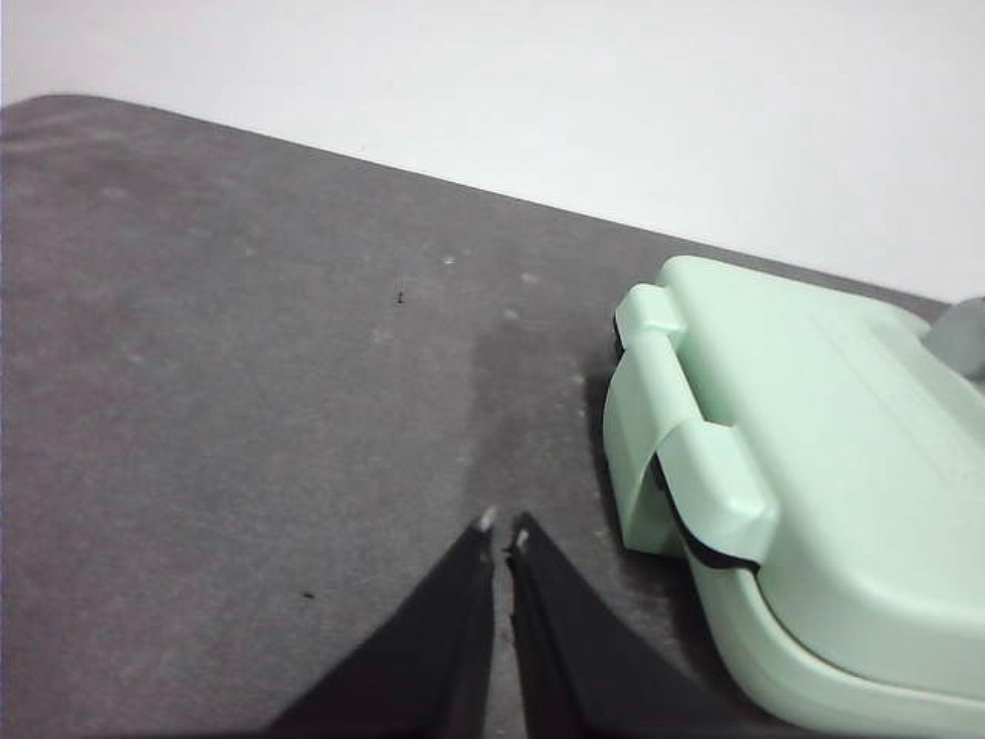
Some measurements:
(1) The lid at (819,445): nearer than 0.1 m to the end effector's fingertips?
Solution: No
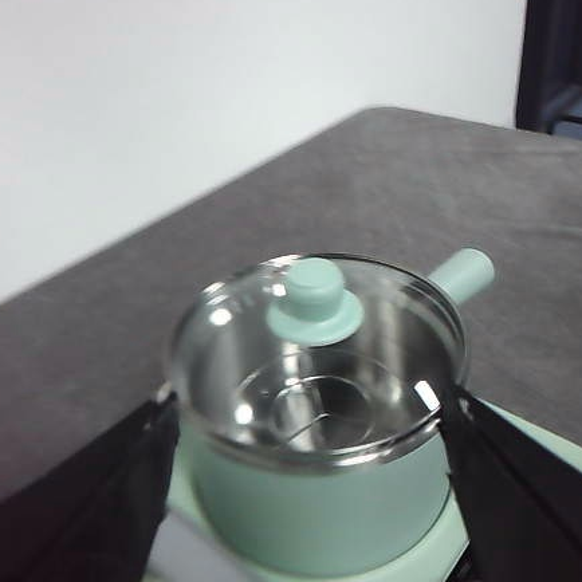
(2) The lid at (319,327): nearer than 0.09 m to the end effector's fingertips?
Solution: No
